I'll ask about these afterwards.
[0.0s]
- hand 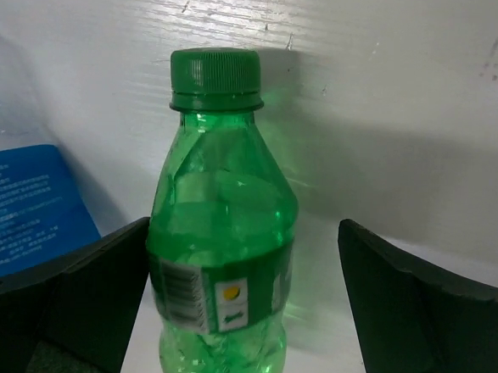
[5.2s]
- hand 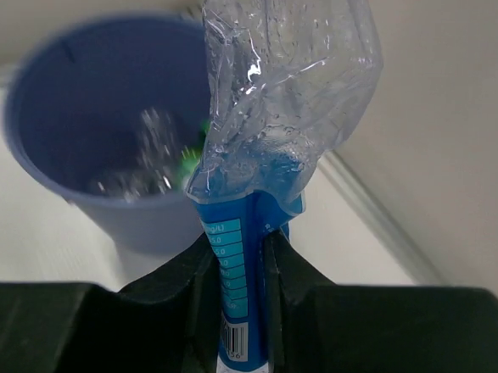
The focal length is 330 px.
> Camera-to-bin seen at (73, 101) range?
16.0 inches
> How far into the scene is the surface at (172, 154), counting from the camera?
20.4 inches
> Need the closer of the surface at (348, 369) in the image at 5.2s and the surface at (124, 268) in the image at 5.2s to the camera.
the surface at (348, 369) in the image at 5.2s
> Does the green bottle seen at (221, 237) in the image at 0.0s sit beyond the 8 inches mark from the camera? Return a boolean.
false
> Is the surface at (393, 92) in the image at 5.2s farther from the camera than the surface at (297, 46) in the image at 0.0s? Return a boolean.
true
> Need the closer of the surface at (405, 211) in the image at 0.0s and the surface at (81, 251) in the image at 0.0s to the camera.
the surface at (81, 251) in the image at 0.0s
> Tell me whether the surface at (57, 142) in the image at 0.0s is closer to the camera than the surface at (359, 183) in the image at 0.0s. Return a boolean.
false
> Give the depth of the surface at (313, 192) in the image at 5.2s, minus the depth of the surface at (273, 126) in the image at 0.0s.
18.3 inches
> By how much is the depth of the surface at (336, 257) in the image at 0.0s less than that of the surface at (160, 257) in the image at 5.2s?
14.3 inches
